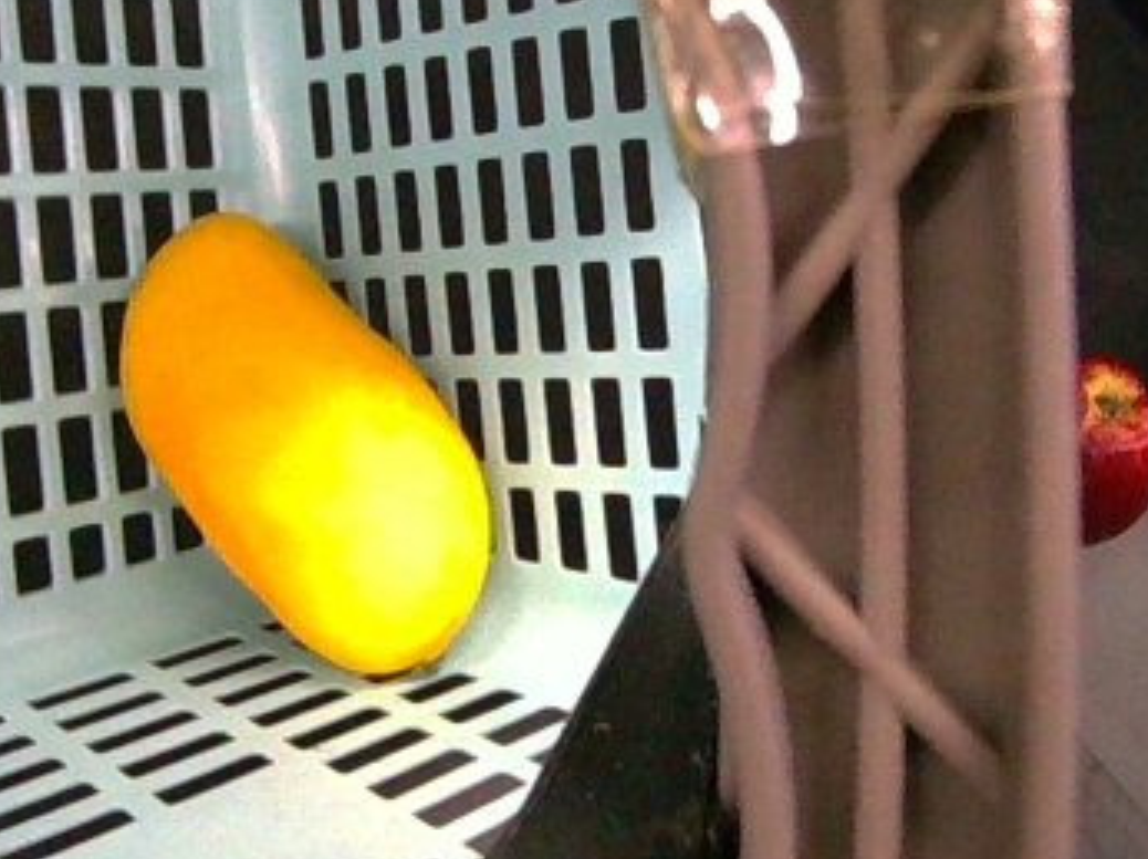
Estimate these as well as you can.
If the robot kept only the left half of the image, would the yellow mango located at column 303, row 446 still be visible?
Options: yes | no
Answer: yes
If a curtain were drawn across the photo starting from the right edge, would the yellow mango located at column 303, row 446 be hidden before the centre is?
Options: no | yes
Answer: no
